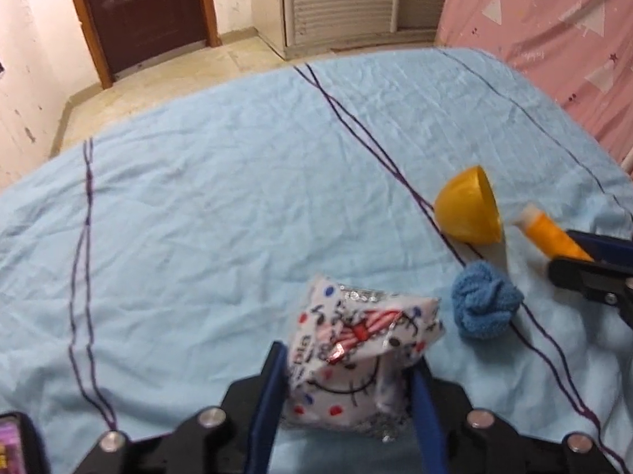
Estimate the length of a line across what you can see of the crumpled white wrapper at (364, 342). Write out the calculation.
Real span: about 4.6 cm
Edge pixels: (349, 430), (374, 290)
Span in the image = sqrt((374 - 349)^2 + (430 - 290)^2) = 142 px
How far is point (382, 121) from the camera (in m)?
0.236
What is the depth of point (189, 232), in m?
0.178
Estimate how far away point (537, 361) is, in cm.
14.3
